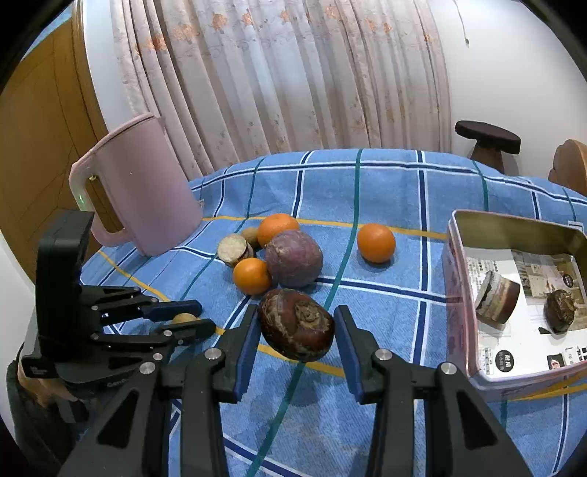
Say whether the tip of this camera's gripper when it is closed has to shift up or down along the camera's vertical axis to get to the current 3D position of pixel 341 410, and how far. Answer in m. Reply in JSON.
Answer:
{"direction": "down", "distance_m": 0.063}

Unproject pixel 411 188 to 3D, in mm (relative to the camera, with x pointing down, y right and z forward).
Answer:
(-72, 130, 222)

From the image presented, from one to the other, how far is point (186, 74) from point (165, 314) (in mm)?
960

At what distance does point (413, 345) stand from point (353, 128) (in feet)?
4.18

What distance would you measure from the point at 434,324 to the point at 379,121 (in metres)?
1.46

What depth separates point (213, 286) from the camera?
0.763 ft

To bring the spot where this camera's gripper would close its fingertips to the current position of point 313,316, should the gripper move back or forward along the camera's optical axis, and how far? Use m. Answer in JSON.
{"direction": "back", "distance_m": 0.020}

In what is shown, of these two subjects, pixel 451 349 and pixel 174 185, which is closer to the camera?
pixel 451 349

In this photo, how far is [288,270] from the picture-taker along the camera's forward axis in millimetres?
182

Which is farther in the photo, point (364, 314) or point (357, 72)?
point (357, 72)

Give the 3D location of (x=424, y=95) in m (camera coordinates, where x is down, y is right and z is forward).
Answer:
(-1.295, 1.057, 1.285)

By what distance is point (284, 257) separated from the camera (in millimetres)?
178

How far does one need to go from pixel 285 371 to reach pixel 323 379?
0.092 ft

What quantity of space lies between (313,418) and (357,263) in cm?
14.3

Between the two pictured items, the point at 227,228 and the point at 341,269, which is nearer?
the point at 341,269

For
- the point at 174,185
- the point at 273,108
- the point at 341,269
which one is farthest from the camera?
the point at 273,108

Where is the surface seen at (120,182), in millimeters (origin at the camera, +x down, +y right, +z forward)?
(-103, -258, 245)

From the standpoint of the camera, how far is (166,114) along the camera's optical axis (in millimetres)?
647

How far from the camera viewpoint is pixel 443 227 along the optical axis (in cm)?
20.2

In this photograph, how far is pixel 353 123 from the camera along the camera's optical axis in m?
1.10

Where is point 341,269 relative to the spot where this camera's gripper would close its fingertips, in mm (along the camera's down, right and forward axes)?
(-20, 42, 81)

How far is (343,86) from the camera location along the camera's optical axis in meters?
0.96

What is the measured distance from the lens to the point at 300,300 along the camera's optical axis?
4.49 inches

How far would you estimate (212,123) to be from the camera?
790 mm

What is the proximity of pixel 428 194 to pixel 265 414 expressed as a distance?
0.26 m

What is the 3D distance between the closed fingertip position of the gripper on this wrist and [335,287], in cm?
7.6

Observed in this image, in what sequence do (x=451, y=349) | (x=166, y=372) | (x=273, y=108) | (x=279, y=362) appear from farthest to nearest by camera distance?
(x=273, y=108) > (x=279, y=362) > (x=451, y=349) > (x=166, y=372)
